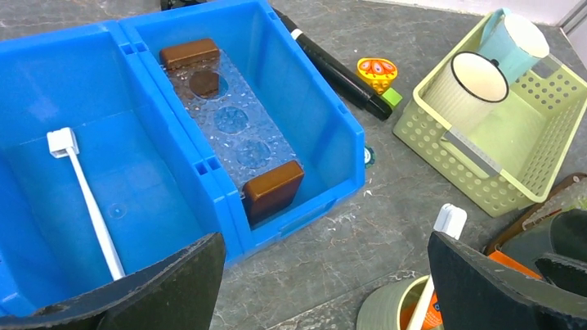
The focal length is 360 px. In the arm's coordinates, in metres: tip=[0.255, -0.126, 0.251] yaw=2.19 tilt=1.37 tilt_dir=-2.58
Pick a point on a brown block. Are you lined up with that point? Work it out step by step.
Brown block: at (271, 188)
Spot straight below the gripper: (261, 322)
Error right in the picture ≈ -0.010 m, after correcting for the viewing angle (in raw pixels, the point is right of the landing spot)
Error up in the picture ≈ 0.105 m
Picture right, in the arm's axes = (cos(yaw), sin(yaw)) = (cos(2.19), sin(2.19)) = (-0.580, 0.814)
Picture up, in the arm's axes = (-sin(yaw), cos(yaw)) = (-0.814, -0.580)
Move = error right * picture right + error up * picture up = -0.010 * (-0.580, 0.814) + 0.105 * (-0.814, -0.580) = (-0.080, -0.069) m
Target = tip + move = (0.255, -0.126) + (-0.080, -0.069) = (0.175, -0.195) m
Length of the move = sqrt((-0.080)^2 + (-0.069)^2) = 0.106 m
Lined up (within 0.02 m)? 0.106 >= 0.02, so no
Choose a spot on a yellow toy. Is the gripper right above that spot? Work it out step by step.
Yellow toy: at (377, 70)
Spot straight below the gripper: (261, 322)
Error right in the picture ≈ 0.130 m
Error up in the picture ≈ 0.344 m
Picture right, in the arm's axes = (cos(yaw), sin(yaw)) = (cos(2.19), sin(2.19)) = (-0.580, 0.814)
Picture up, in the arm's axes = (-sin(yaw), cos(yaw)) = (-0.814, -0.580)
Move = error right * picture right + error up * picture up = 0.130 * (-0.580, 0.814) + 0.344 * (-0.814, -0.580) = (-0.355, -0.094) m
Target = tip + move = (0.255, -0.126) + (-0.355, -0.094) = (-0.100, -0.220) m
Length of the move = sqrt((-0.355)^2 + (-0.094)^2) = 0.367 m
Lined up (within 0.02 m)? 0.367 >= 0.02, so no
